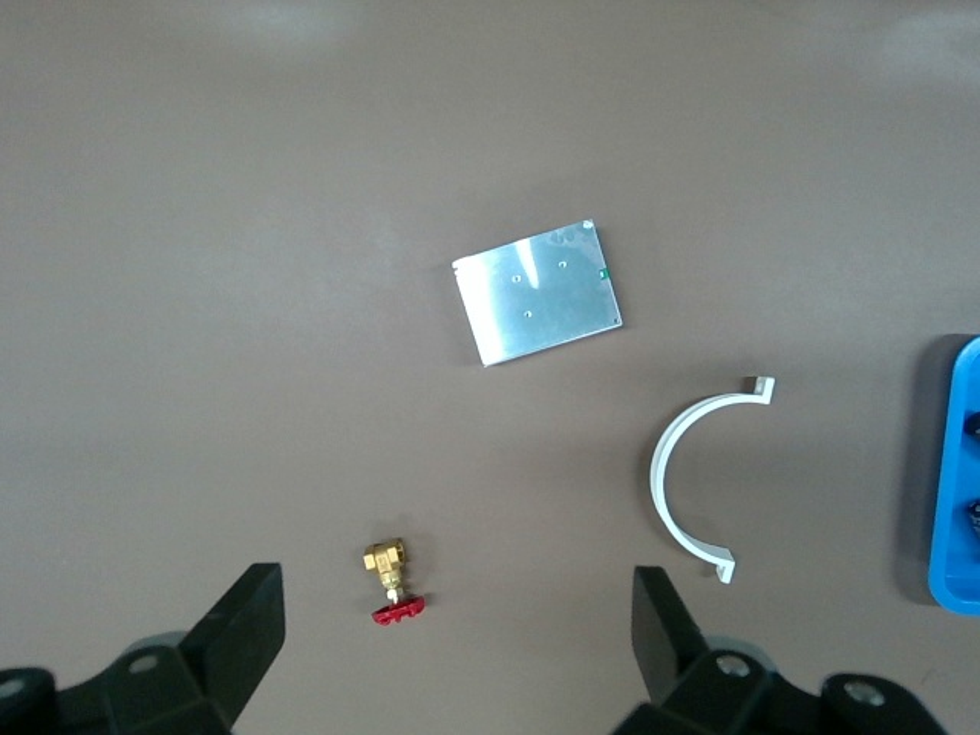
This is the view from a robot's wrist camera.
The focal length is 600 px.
> In a right-to-left scan of the image, is the white curved clip met before or after the midpoint?
before
> To tow the blue tray @ (954, 565) further from the centre of the photo, which side of it should the rope be tied to, right or left?
right
> If you kept only the pixel columns with index above width / 2, would the white curved clip still be visible?
yes
> As a diptych made by cutting this image in two, which panel shows the blue tray @ (954, 565), left or right?
right
